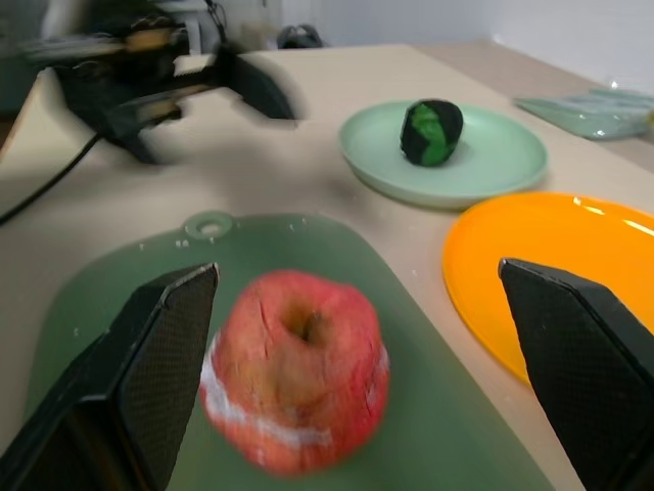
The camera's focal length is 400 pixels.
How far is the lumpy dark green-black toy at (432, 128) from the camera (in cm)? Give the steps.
Real span ~ 6.0 cm
Opposite edges: (423, 165), (439, 100)
Span in the image = sqrt((439 - 423)**2 + (165 - 100)**2) = 67 px
Distance from the camera = focal length * real span / span in the image = 400 * 6.0 / 67 = 35.8 cm
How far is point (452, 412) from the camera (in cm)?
19.7
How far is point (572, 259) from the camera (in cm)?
28.1
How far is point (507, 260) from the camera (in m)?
0.097
